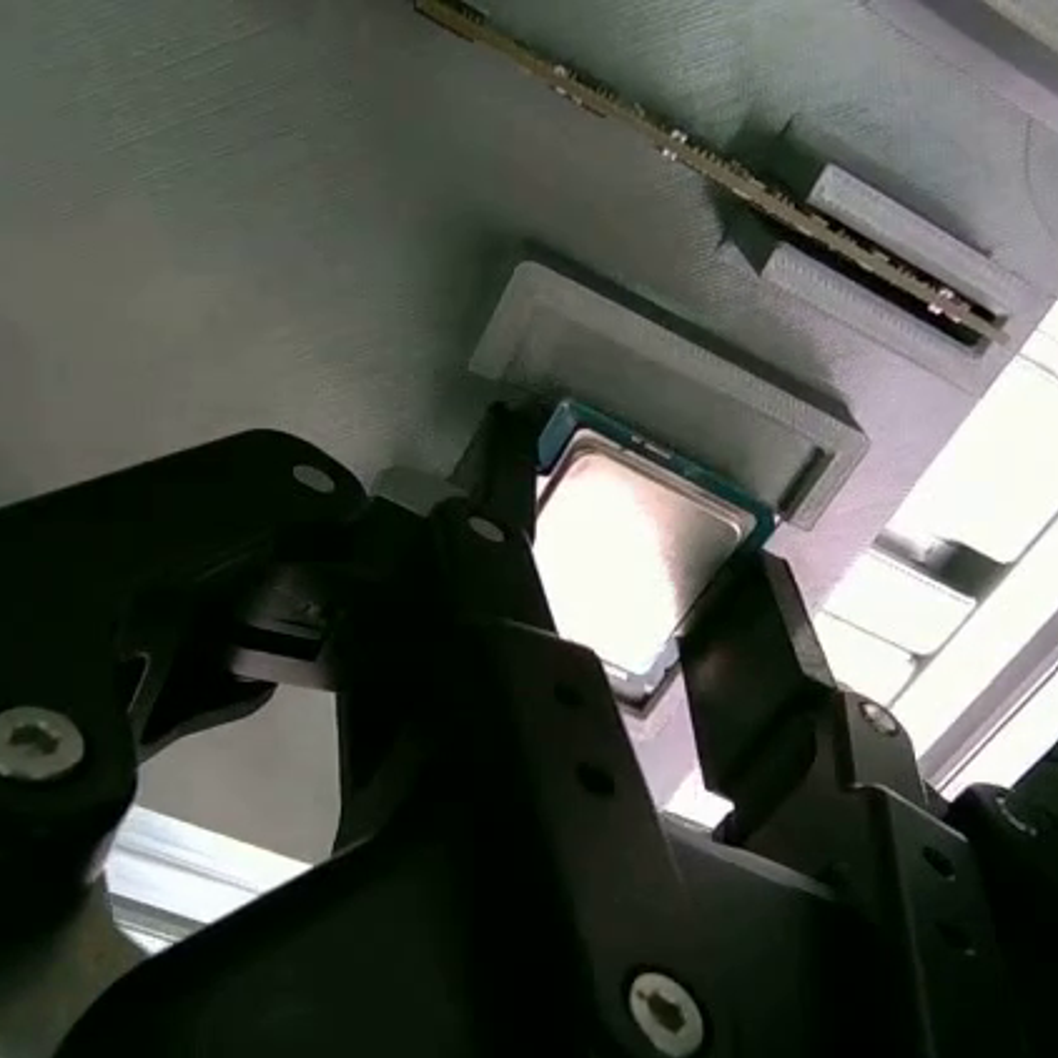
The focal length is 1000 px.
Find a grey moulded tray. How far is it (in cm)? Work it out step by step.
Position in the image: (562, 337)
Opposite edges: (497, 308), (848, 474)
Size in pixels = sqrt((848 - 497)^2 + (474 - 308)^2) = 388 px
Real size: about 5.8 cm
Distance from the camera = focal length * real size / size in pixels = 1000 * 5.8 / 388 = 14.9 cm
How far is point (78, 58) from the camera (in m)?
0.129
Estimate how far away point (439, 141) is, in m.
0.135
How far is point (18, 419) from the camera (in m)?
0.156
